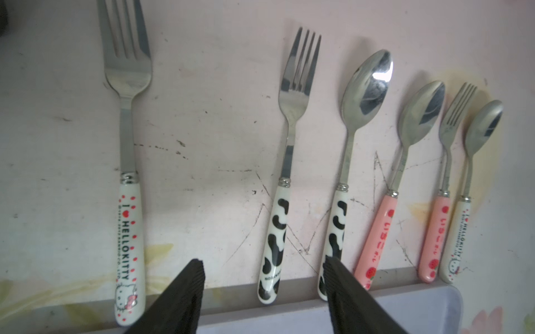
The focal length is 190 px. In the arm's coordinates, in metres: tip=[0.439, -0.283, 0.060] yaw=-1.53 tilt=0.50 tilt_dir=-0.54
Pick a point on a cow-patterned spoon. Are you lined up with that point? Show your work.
Cow-patterned spoon: pixel (344, 174)
Going straight down, the gripper lands at: (247, 232)
Gap right in the picture ≈ 0.081 m
Gap up in the picture ≈ 0.038 m
Picture right, in the arm's axes = (cos(yaw), sin(yaw)) = (cos(-1.53), sin(-1.53)) = (0.041, -0.999)
Picture up, in the arm's axes = (-sin(yaw), cos(yaw)) = (0.999, 0.041)
Move = gap right × picture right + gap up × picture up = 0.081 × (0.041, -0.999) + 0.038 × (0.999, 0.041) = (0.041, -0.079) m
New position = tip + move = (0.439, -0.283) + (0.041, -0.079) = (0.480, -0.362) m
Length of the move = √(0.041² + (-0.079)²) = 0.089 m
Lined up (within 0.02 m)? 0.089 ≥ 0.02, so no
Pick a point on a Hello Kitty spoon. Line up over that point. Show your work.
Hello Kitty spoon: pixel (457, 240)
Going straight down, the gripper lands at: (247, 232)
Gap right in the picture ≈ 0.217 m
Gap up in the picture ≈ -0.031 m
Picture right, in the arm's axes = (cos(yaw), sin(yaw)) = (cos(-1.53), sin(-1.53)) = (0.041, -0.999)
Picture up, in the arm's axes = (-sin(yaw), cos(yaw)) = (0.999, 0.041)
Move = gap right × picture right + gap up × picture up = 0.217 × (0.041, -0.999) + (-0.031) × (0.999, 0.041) = (-0.022, -0.218) m
New position = tip + move = (0.439, -0.283) + (-0.022, -0.218) = (0.417, -0.501) m
Length of the move = √((-0.022)² + (-0.218)²) = 0.219 m
Lined up already (within 0.02 m)? 0.219 ≥ 0.02, so no
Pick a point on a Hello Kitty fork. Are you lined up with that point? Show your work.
Hello Kitty fork: pixel (127, 173)
Going straight down, the gripper lands at: (247, 232)
Gap right in the picture ≈ -0.070 m
Gap up in the picture ≈ 0.045 m
Picture right, in the arm's axes = (cos(yaw), sin(yaw)) = (cos(-1.53), sin(-1.53)) = (0.041, -0.999)
Picture up, in the arm's axes = (-sin(yaw), cos(yaw)) = (0.999, 0.041)
Move = gap right × picture right + gap up × picture up = -0.070 × (0.041, -0.999) + 0.045 × (0.999, 0.041) = (0.042, 0.072) m
New position = tip + move = (0.439, -0.283) + (0.042, 0.072) = (0.481, -0.211) m
Length of the move = √(0.042² + 0.072²) = 0.083 m
Lined up (within 0.02 m)? 0.083 ≥ 0.02, so no
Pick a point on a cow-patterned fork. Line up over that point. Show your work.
Cow-patterned fork: pixel (285, 173)
Going straight down, the gripper lands at: (247, 232)
Gap right in the picture ≈ 0.028 m
Gap up in the picture ≈ 0.041 m
Picture right, in the arm's axes = (cos(yaw), sin(yaw)) = (cos(-1.53), sin(-1.53)) = (0.041, -0.999)
Picture up, in the arm's axes = (-sin(yaw), cos(yaw)) = (0.999, 0.041)
Move = gap right × picture right + gap up × picture up = 0.028 × (0.041, -0.999) + 0.041 × (0.999, 0.041) = (0.042, -0.026) m
New position = tip + move = (0.439, -0.283) + (0.042, -0.026) = (0.481, -0.309) m
Length of the move = √(0.042² + (-0.026)²) = 0.049 m
Lined up already (within 0.02 m)? 0.049 ≥ 0.02, so no
